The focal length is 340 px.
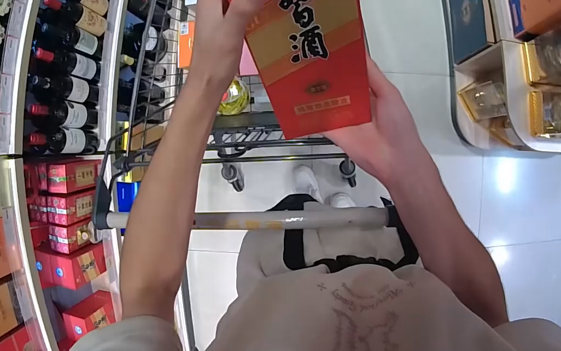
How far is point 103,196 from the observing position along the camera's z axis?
1.728ft

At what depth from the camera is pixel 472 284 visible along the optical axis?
0.331 metres

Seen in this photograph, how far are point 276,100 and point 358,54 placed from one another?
0.090 meters

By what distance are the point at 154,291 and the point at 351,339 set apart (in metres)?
0.209

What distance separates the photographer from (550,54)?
2.399 feet

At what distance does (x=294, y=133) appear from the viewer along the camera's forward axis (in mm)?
354

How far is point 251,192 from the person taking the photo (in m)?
1.415

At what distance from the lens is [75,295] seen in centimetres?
108.1

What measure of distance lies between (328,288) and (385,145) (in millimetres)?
151

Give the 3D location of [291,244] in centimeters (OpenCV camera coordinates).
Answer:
(1.6, 10.3, 49.6)

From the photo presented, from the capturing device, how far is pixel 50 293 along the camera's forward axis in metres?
1.078

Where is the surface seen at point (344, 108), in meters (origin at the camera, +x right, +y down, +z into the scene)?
(0.065, -0.068, 0.332)

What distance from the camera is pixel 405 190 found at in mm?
322

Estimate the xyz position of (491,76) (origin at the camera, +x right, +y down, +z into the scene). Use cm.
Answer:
(83.6, -39.8, 111.1)

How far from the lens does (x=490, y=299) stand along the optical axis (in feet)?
1.082

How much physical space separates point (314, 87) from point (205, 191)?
1235mm

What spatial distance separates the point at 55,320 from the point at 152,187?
4.088ft

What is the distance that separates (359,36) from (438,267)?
0.846ft
